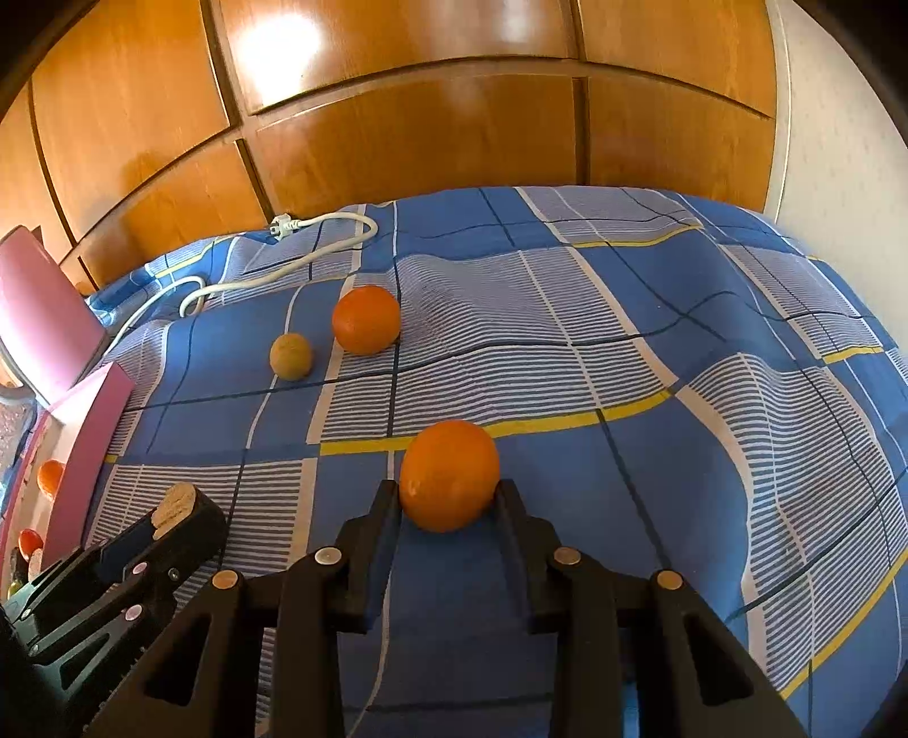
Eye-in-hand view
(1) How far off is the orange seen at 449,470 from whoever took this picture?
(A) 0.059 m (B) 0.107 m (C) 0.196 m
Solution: B
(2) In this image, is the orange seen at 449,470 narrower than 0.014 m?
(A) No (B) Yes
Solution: A
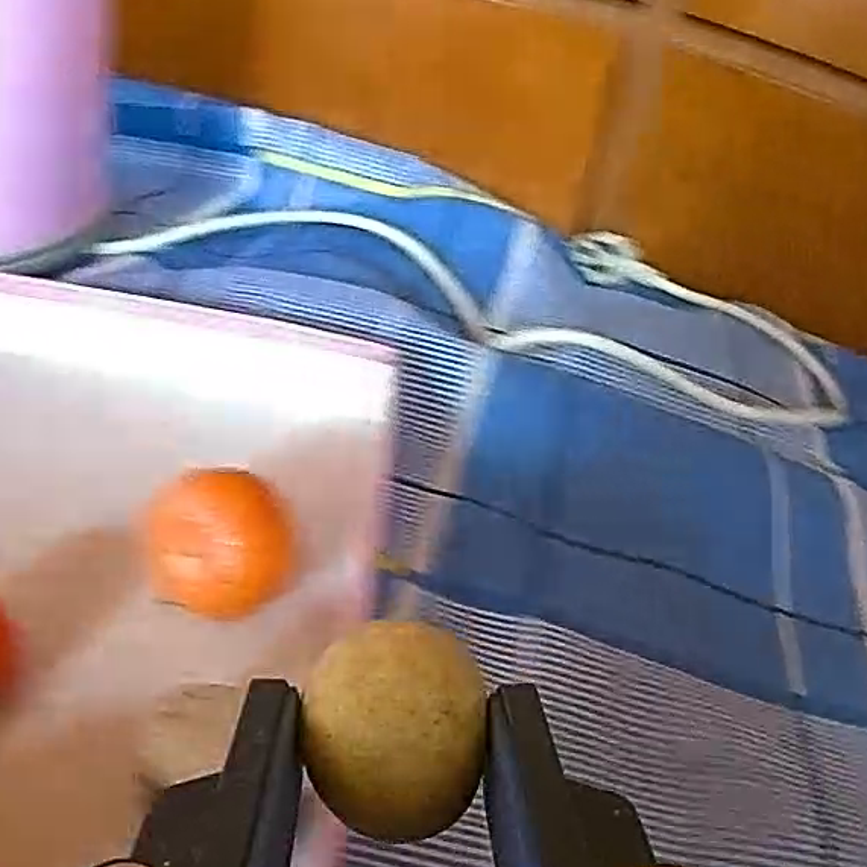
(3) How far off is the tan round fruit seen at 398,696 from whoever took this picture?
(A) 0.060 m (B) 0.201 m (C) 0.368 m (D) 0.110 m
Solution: D
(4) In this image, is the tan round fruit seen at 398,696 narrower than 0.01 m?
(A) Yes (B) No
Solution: B
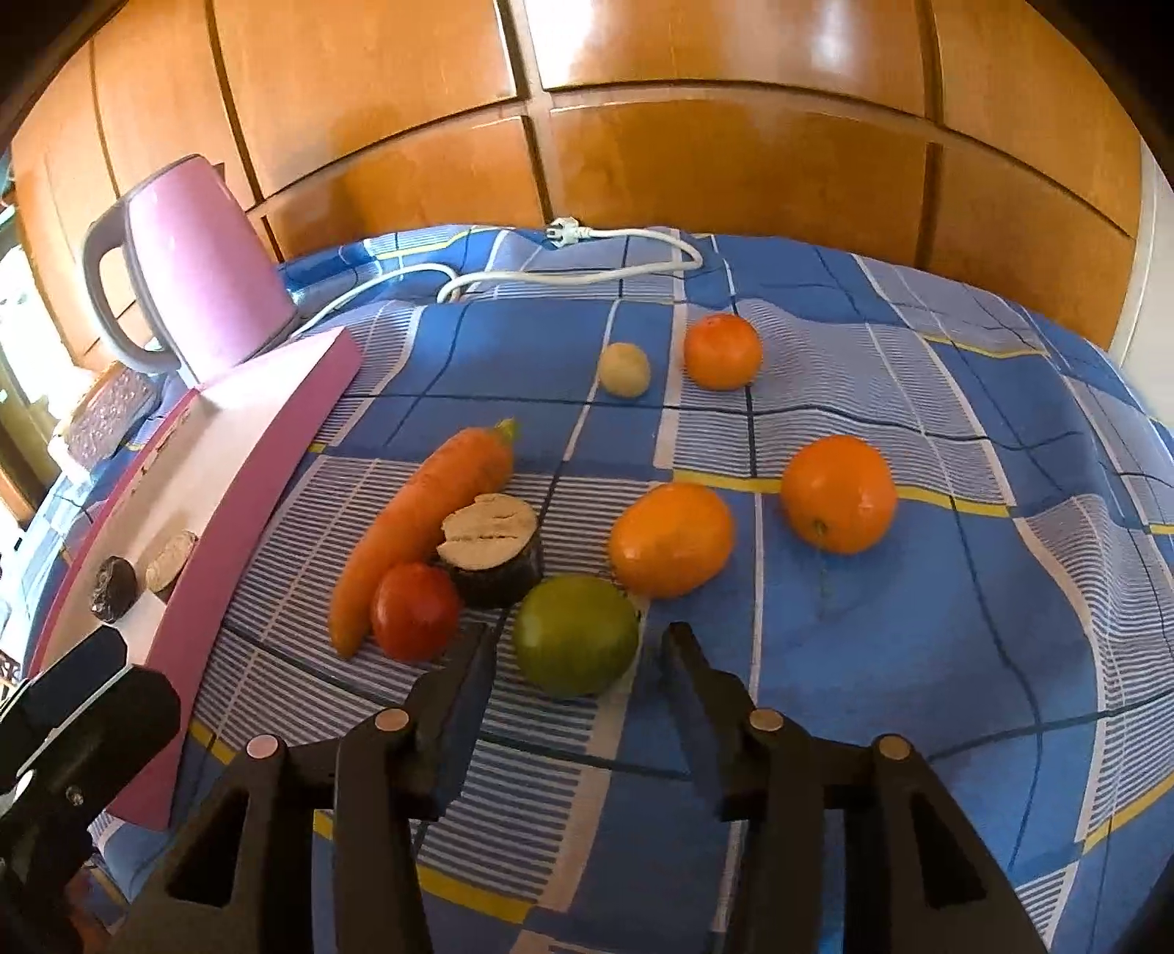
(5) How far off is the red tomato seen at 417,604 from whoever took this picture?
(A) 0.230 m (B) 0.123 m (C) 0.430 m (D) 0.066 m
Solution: B
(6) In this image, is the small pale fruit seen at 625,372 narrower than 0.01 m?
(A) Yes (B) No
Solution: B
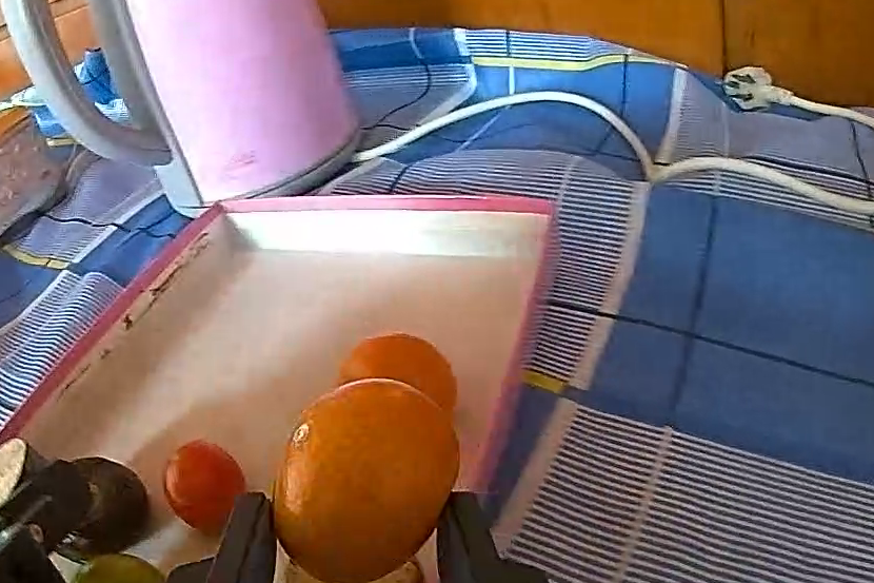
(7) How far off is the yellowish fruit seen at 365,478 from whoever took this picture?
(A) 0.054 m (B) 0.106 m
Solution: B
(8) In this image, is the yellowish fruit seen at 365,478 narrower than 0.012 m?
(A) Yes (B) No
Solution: B
